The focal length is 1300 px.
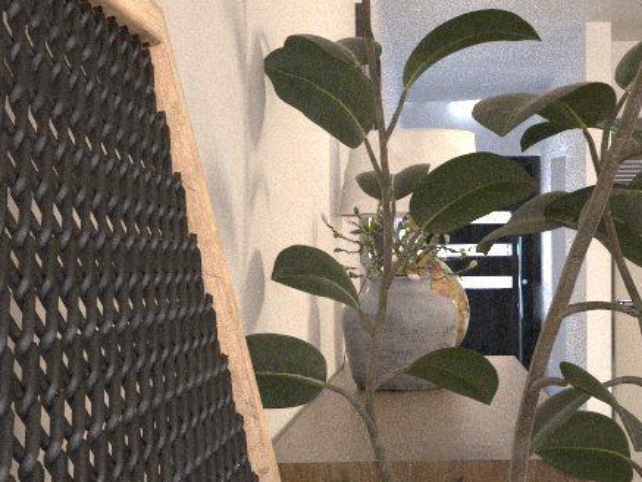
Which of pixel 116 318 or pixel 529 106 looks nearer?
pixel 116 318

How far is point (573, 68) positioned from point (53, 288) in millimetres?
7527

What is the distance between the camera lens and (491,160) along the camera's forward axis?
1723 millimetres

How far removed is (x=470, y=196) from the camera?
1776 mm

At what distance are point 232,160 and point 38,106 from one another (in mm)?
1070

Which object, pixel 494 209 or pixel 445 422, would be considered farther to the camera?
pixel 445 422

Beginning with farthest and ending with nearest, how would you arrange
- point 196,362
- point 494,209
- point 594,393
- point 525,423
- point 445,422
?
point 445,422, point 494,209, point 525,423, point 594,393, point 196,362

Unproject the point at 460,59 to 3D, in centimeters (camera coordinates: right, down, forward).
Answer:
(90, -115, 844)

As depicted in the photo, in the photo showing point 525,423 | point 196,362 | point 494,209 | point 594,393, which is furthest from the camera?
point 494,209

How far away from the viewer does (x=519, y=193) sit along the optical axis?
1756mm

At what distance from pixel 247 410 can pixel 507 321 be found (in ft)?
32.5

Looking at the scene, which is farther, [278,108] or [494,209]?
[278,108]

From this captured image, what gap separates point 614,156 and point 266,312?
844 millimetres

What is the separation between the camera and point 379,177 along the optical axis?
1869 mm

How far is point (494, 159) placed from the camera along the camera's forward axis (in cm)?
172

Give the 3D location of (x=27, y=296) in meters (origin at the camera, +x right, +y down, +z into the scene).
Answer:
(-0.11, 0.02, 0.50)

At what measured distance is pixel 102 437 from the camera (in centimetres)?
54

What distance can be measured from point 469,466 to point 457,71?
7455 mm

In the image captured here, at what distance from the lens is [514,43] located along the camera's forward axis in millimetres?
7829

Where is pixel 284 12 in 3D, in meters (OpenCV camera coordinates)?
(-0.06, -0.38, 2.27)

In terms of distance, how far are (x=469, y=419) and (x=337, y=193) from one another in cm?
133

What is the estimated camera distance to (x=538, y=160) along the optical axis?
10568mm

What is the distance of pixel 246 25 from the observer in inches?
71.2
